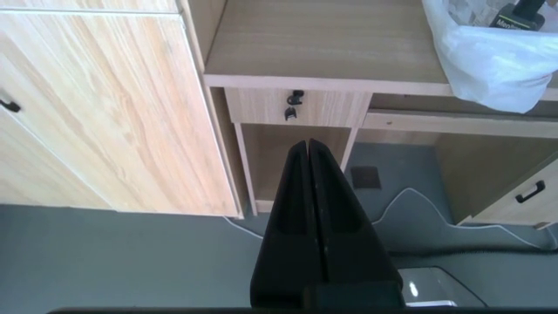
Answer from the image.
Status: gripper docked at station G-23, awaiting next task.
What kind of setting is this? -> A room with wooden furniture and a grey floor.
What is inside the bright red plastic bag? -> The bag is white, not red.
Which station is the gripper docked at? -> Station G-23.
closer one? the bag at x=493, y=48 / the point at x=494, y=146 -> The bag at x=493, y=48 is in front.
Using depth, how far is the bag at x=493, y=48 from the point at x=37, y=269? -> I'd say 1445 mm.
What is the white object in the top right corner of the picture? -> It is a white plastic bag with some items in it.
